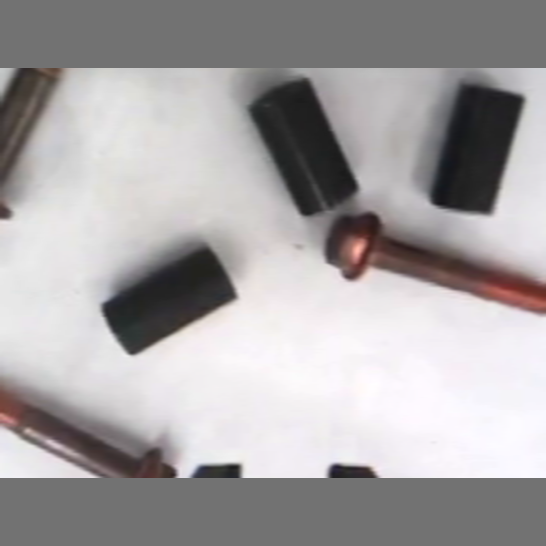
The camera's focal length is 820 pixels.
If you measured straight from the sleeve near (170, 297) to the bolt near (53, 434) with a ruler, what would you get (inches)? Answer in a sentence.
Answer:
They're about 2 inches apart.
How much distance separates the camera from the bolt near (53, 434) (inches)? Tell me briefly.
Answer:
Maybe 9 inches.
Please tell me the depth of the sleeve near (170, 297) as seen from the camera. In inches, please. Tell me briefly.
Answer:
About 9 inches from the camera.
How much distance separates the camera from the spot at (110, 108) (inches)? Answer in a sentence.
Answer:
I'd say 10 inches.
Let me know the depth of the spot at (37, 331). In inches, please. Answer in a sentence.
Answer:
The spot at (37, 331) sits about 10 inches away.
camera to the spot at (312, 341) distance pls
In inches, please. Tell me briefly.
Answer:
Estimated at 10 inches.
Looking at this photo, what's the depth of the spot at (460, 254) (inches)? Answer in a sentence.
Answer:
That's 10 inches.
